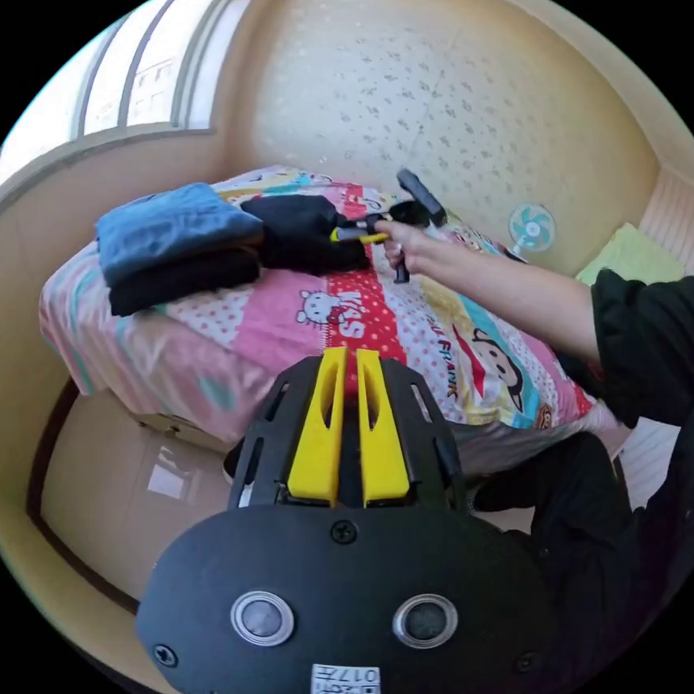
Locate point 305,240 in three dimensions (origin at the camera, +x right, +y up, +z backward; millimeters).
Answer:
(-71, 183, -366)

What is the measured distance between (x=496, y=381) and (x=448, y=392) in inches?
4.41

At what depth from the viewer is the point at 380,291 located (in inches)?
16.46

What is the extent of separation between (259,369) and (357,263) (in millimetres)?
305

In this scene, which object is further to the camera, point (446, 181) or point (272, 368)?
point (446, 181)

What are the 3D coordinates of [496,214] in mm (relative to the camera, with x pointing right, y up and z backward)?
(1118, 1013, -1326)

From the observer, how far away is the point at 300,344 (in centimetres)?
27.0

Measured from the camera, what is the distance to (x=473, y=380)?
340 millimetres

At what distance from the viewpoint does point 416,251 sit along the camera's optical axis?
357mm

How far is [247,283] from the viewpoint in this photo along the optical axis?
1.057ft

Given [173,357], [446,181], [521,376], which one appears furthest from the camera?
[446,181]

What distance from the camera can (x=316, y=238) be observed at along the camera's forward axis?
37.4cm

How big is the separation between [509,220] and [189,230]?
1.992m

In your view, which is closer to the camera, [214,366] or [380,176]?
[214,366]

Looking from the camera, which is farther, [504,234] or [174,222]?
[504,234]

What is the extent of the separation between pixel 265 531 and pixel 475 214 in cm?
194.4

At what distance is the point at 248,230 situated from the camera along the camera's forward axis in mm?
309

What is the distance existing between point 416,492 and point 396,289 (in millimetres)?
427

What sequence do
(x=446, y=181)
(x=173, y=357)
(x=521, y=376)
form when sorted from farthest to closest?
1. (x=446, y=181)
2. (x=521, y=376)
3. (x=173, y=357)

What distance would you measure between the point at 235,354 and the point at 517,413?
441 millimetres

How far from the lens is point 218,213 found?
28.6cm

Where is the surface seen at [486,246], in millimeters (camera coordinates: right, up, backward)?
(877, 648, -1203)

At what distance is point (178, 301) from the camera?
25.3 cm
